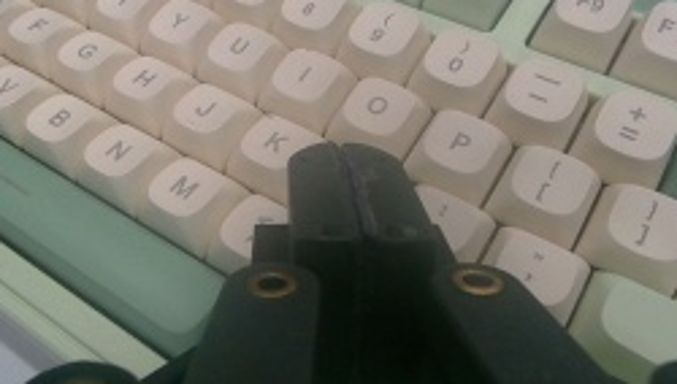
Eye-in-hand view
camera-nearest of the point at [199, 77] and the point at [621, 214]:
point at [621, 214]
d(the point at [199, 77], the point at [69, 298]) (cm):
6
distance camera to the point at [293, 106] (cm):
13
